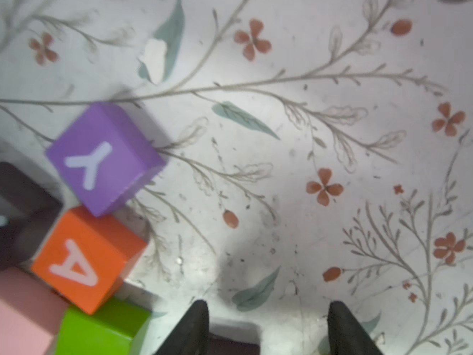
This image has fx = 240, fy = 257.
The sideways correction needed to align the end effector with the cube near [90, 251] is 69 millimeters left.
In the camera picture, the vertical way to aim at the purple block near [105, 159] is up.
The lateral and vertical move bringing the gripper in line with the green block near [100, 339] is 68 millimeters left and 9 millimeters down.
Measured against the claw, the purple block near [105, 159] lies left.
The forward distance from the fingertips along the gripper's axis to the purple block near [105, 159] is 20 millimeters.
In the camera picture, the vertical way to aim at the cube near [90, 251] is up.
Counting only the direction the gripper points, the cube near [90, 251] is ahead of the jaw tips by 9 millimeters.
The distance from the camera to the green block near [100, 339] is 97 millimeters.
